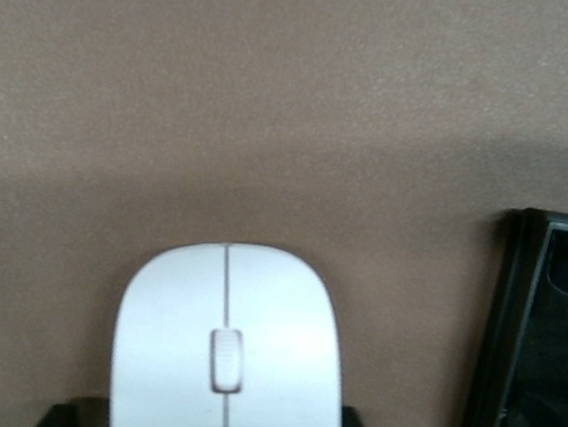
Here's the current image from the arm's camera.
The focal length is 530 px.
Operator: If I'm looking through this camera, how far away is the spot at (284, 63) in mm?
Robot: Approx. 135 millimetres
Operator: How far is it from the spot at (235, 254) over to the spot at (258, 89) in mm?
Robot: Approx. 43 millimetres
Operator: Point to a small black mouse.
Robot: I can't tell, because I don't see any small black mouse.
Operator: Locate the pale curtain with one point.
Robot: I can't answer that: there isn't a pale curtain in the photo.
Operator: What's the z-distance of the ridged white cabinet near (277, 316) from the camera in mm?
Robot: I can't answer that: there isn't a ridged white cabinet in the photo.
Operator: Locate a white mouse and estimate the distance from the camera (mm).
Robot: (226, 384), 117 millimetres
